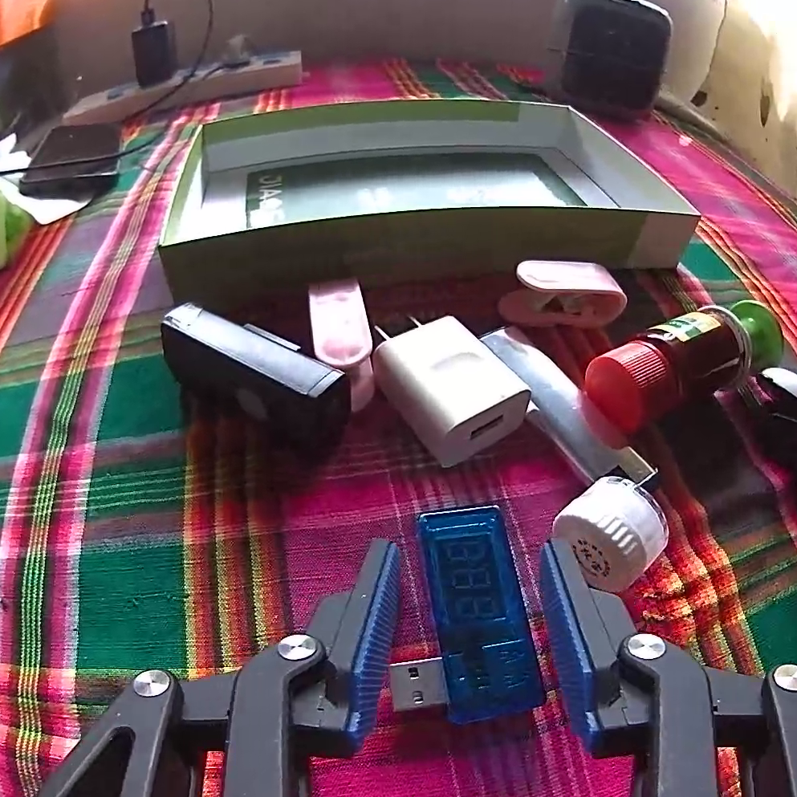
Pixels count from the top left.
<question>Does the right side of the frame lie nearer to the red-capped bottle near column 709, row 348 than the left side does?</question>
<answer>yes</answer>
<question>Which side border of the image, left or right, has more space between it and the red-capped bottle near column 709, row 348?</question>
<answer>left</answer>
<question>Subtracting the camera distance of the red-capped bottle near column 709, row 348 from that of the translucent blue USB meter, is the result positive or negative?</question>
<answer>negative</answer>
